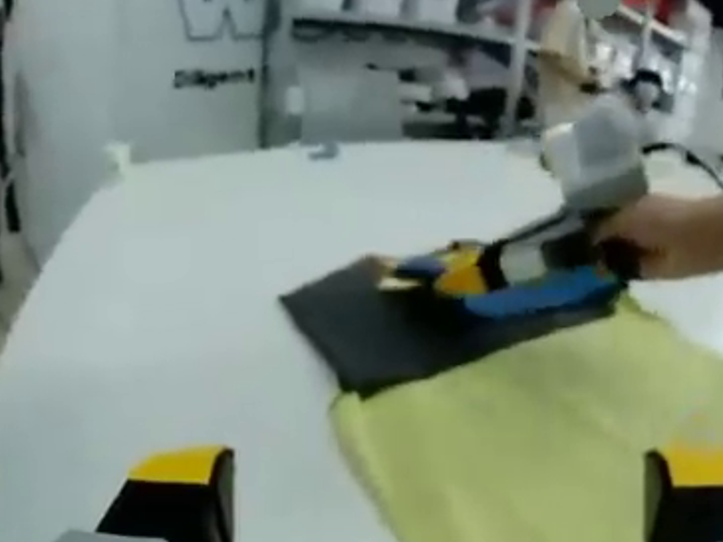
Input: Checking: how far is the white table at <171, 310> from my camera right now (inches)? No need to be exact. Just the number.
Output: 16
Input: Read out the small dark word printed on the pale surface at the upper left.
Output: The small dark word appears to read "Diligent".
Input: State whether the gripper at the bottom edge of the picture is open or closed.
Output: The gripper is open, with its two jaws wide apart.
Input: If I'm looking through this camera, how far away is the spot at <559, 469> (inches)? No need to be exact. Just the number.
Output: 9
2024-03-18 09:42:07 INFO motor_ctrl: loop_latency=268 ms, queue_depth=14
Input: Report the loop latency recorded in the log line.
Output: The loop latency recorded is 268 ms.
Input: The white table at <171, 310> is how far from the black template at <370, 320> (inches)? No need to be exact. Just the number.
Output: 8
Input: What depth would a depth sensor at the camera report for the black template at <370, 320> (inches)? No need to be exact. Just the number.
Output: 15
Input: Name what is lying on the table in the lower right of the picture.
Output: A yellow-green cloth
